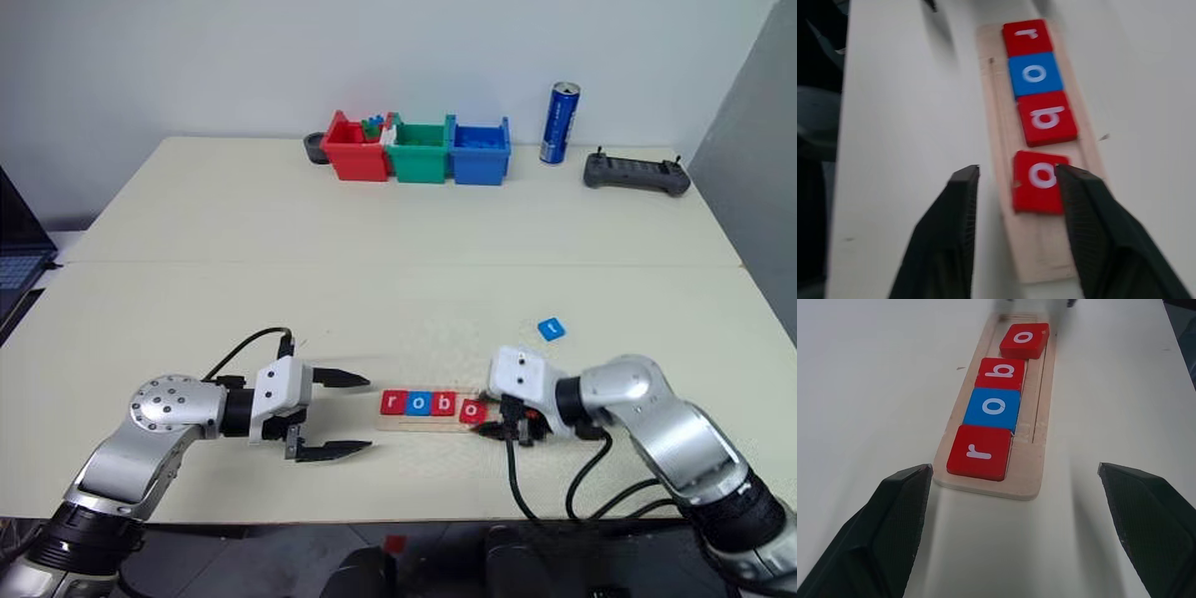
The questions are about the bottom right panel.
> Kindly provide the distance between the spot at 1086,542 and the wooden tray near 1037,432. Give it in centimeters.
6.1 centimeters
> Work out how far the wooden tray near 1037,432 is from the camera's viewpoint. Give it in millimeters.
136 millimeters
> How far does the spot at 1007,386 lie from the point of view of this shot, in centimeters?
14.7 centimeters
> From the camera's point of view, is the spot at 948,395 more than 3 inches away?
Yes
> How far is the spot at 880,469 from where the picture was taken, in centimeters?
13.6 centimeters
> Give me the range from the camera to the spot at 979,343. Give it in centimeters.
18.9 centimeters
